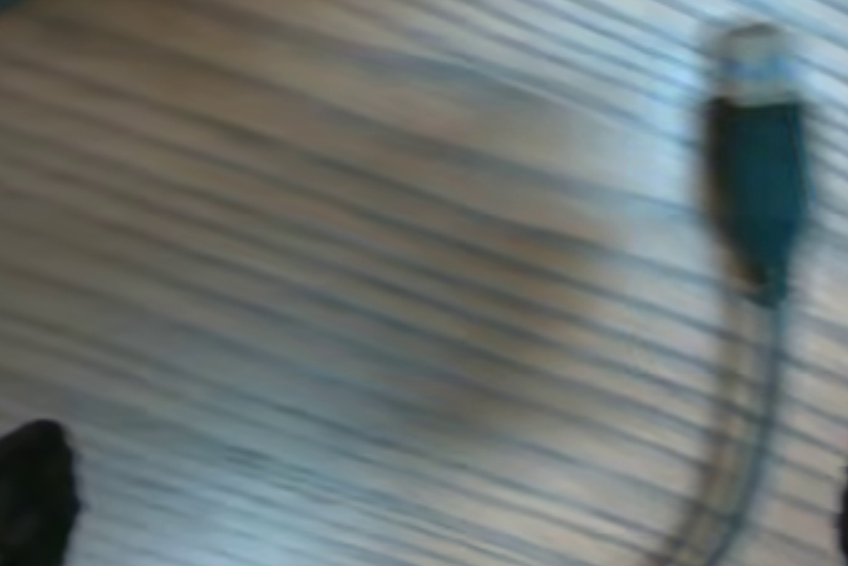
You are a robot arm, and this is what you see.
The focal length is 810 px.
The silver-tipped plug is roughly 1.4 cm across.
